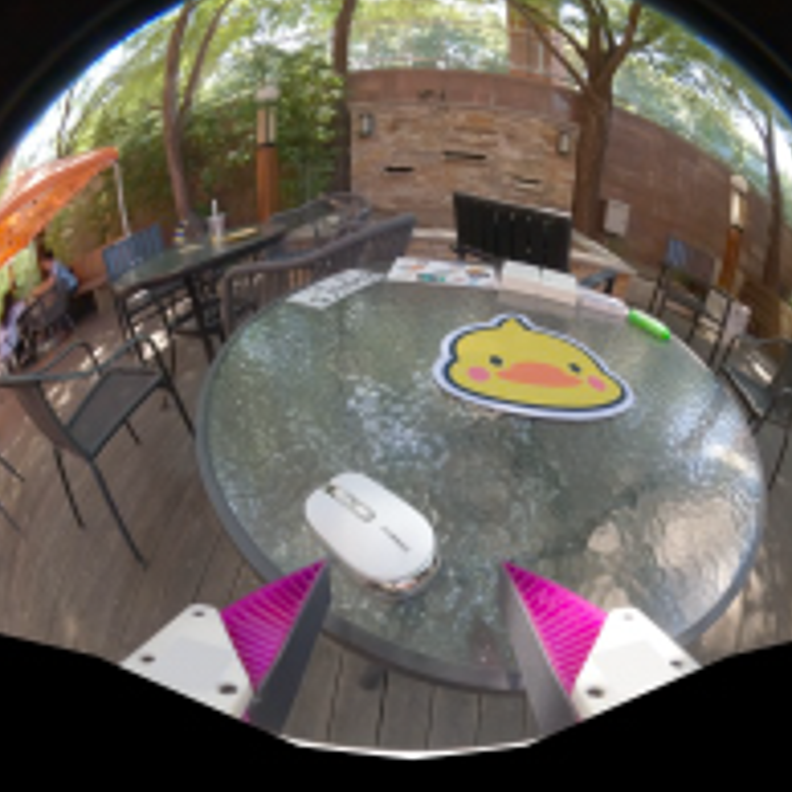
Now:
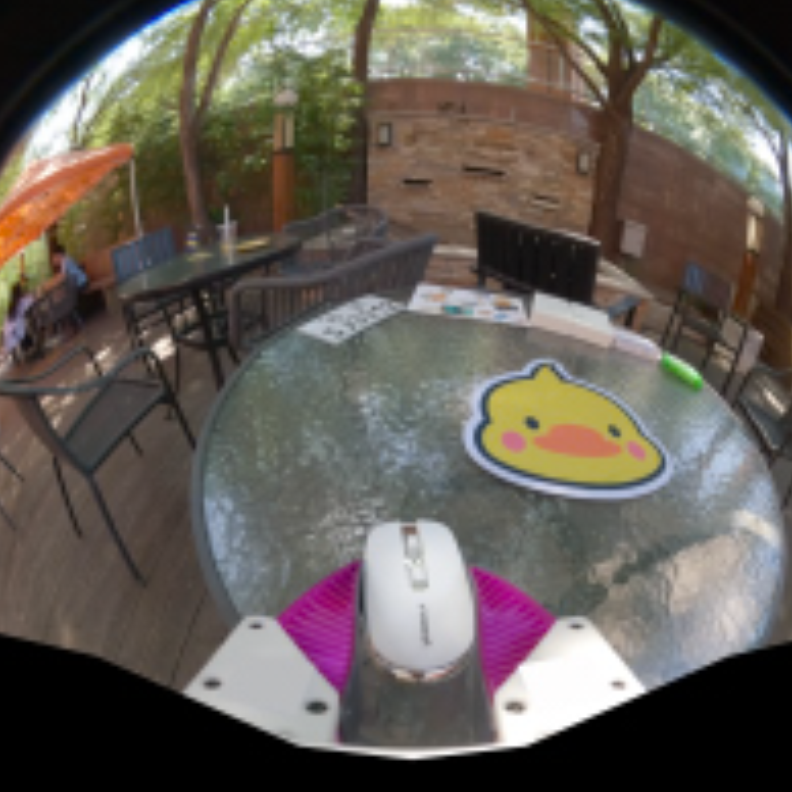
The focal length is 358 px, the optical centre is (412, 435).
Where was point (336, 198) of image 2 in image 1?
[320, 188]
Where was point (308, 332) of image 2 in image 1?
[295, 301]
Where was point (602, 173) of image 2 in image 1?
[583, 154]
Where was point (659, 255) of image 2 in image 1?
[643, 233]
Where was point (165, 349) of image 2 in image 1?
[158, 342]
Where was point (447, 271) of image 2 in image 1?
[431, 253]
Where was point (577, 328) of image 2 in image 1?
[544, 288]
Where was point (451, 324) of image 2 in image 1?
[427, 290]
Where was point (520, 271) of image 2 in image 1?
[497, 246]
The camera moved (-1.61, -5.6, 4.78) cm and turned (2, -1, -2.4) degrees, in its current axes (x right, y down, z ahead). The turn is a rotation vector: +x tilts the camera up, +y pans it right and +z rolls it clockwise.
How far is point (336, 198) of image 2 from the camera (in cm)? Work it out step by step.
Same point in image 1: (320, 188)
Lens distortion: too large to triangulate
Estimated depth: about 309.4 cm
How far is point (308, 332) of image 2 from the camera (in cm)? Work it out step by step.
Same point in image 1: (295, 301)
Lens distortion: too large to triangulate
Estimated depth: about 50.0 cm
